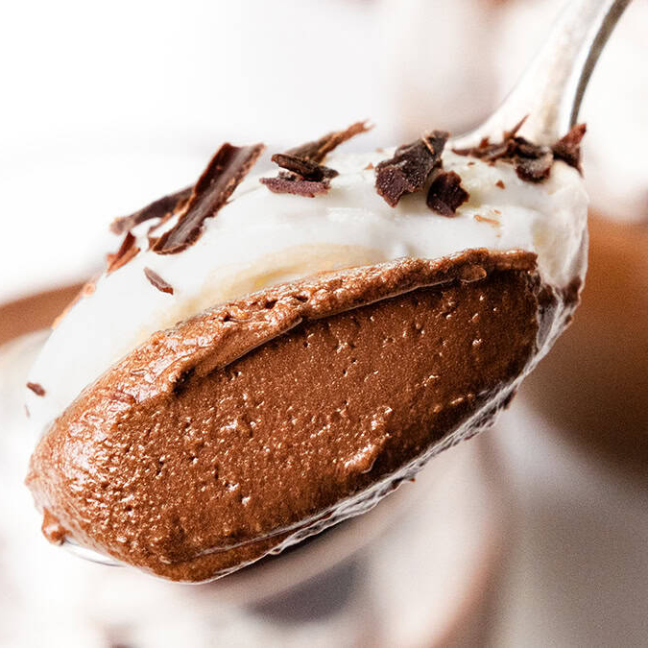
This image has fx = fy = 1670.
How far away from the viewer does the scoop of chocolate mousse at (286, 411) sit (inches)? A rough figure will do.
Roughly 6 inches from the viewpoint.
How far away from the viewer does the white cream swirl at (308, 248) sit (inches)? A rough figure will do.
Roughly 6 inches from the viewpoint.
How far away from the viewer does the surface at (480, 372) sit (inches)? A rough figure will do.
Roughly 6 inches from the viewpoint.
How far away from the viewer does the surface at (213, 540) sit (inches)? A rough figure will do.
Roughly 6 inches from the viewpoint.
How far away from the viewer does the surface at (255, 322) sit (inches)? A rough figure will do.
Roughly 5 inches from the viewpoint.
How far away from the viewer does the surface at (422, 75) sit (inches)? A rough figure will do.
Roughly 8 inches from the viewpoint.
